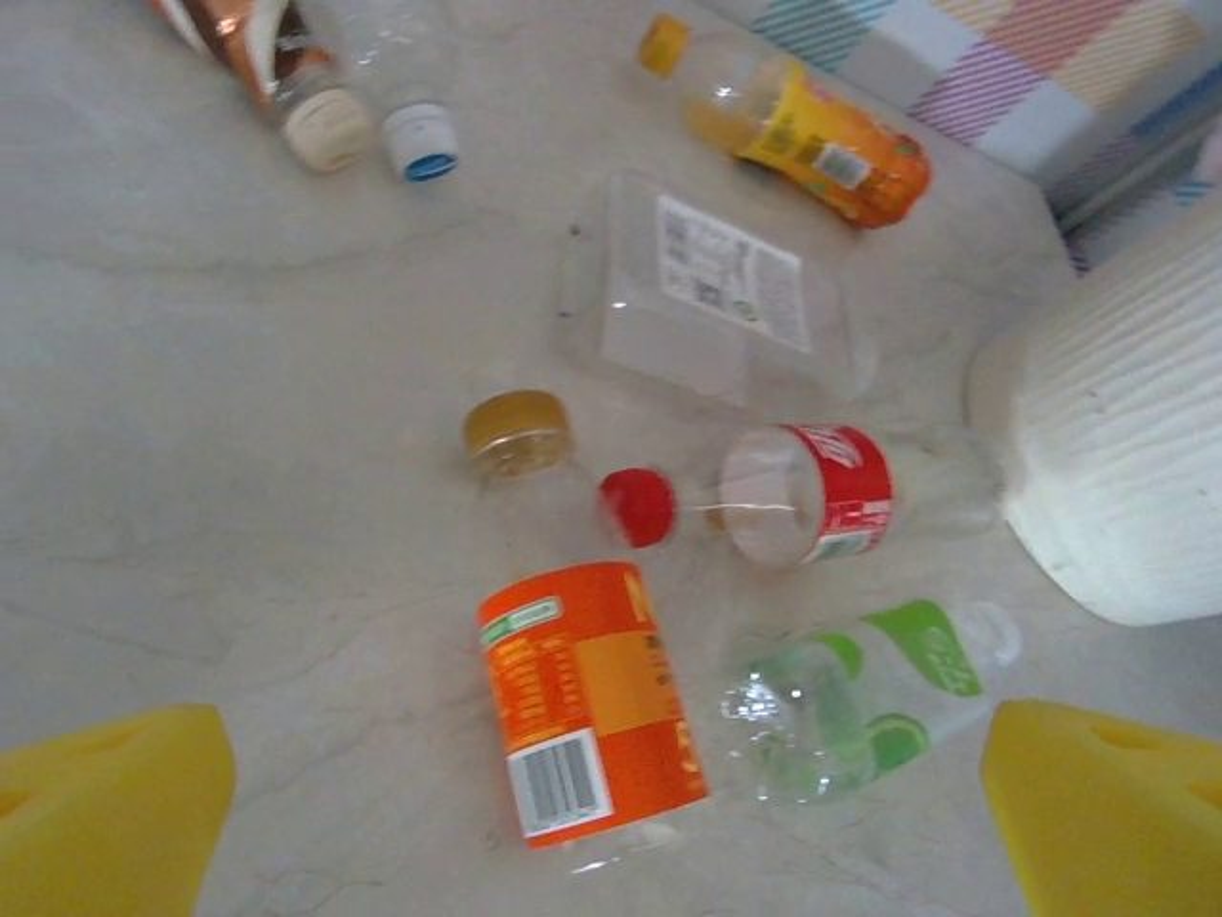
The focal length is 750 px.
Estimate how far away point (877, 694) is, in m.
0.274
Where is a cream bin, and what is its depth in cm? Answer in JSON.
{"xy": [1127, 459], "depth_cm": 40.1}
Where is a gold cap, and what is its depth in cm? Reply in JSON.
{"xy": [516, 430], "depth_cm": 27.1}
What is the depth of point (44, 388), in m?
0.234
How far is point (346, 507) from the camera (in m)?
0.266
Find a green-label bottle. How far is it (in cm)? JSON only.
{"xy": [850, 703], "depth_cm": 26.8}
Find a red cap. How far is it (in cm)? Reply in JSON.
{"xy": [636, 505], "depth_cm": 27.6}
